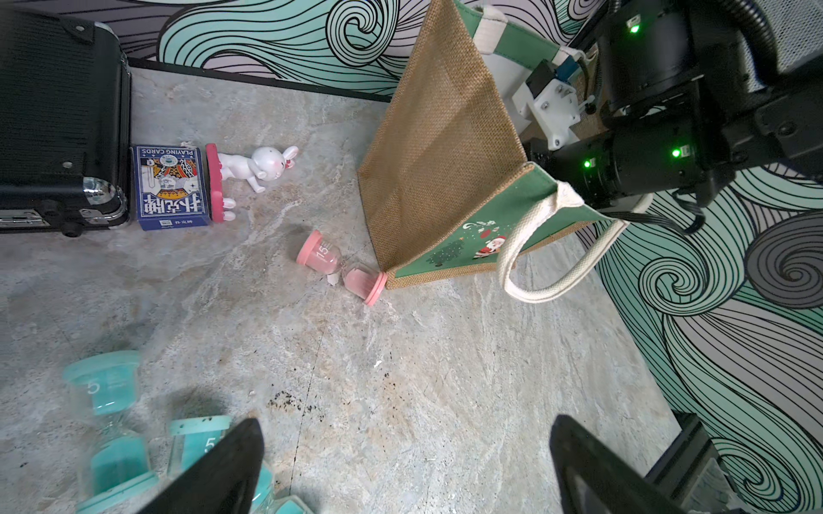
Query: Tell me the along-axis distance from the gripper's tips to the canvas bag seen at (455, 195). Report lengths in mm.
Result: 200 millimetres.
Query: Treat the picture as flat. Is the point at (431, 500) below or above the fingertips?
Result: Below.
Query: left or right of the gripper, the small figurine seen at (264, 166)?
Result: Left.
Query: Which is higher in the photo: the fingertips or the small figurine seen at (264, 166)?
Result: The small figurine seen at (264, 166).
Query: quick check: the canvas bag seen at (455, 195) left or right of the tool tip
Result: Right.
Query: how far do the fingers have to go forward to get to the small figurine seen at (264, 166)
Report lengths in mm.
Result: 294 millimetres.
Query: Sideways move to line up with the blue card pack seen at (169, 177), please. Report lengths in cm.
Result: 25 centimetres to the left.
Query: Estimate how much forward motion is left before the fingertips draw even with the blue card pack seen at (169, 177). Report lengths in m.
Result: 0.25 metres.
